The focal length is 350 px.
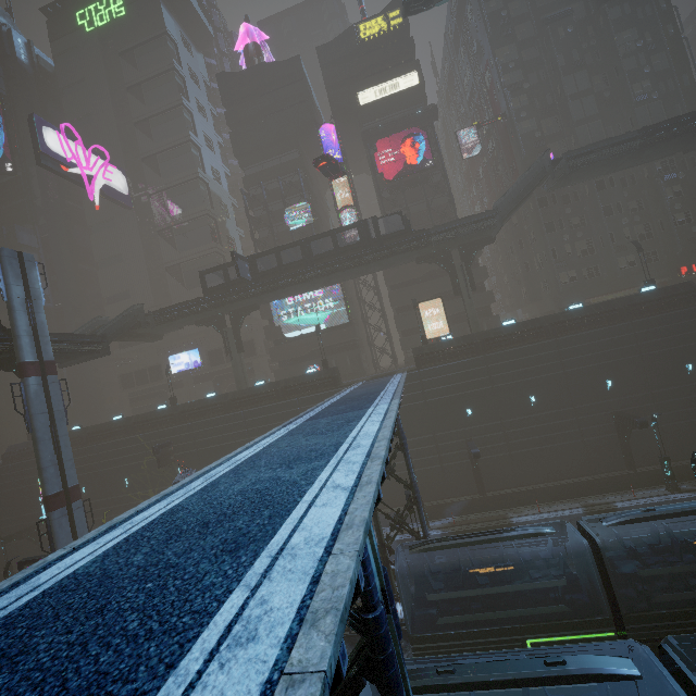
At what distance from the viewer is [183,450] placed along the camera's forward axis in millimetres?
36469

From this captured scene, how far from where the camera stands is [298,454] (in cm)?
816

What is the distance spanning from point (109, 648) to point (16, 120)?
292 feet

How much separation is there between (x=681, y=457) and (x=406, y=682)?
3427cm

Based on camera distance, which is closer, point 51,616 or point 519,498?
point 51,616

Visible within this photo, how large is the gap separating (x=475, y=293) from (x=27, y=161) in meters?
76.3

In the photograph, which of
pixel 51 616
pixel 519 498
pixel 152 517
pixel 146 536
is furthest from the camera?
pixel 519 498

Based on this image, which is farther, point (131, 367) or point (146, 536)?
point (131, 367)

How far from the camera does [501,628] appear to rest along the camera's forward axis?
14.1m

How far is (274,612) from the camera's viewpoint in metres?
2.71

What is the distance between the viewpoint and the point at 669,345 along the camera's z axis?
1123 inches

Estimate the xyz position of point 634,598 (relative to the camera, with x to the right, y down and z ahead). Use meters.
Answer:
(12.22, 10.69, 14.84)

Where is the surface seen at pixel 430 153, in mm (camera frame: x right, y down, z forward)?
(9666, -22853, 40969)

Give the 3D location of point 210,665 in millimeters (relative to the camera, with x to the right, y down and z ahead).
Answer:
(-920, 2121, 2328)

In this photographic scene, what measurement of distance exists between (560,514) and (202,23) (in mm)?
90391

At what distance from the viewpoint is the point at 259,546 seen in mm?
3893

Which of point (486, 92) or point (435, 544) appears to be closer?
point (435, 544)

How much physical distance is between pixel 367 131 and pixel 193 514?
4855 centimetres

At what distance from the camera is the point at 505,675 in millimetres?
8906

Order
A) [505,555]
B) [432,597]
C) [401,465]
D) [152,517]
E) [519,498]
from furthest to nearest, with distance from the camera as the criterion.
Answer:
[401,465] → [519,498] → [505,555] → [432,597] → [152,517]

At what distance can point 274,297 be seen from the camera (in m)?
38.7

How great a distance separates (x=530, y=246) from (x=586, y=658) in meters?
43.5

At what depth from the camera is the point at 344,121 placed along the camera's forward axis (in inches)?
1857
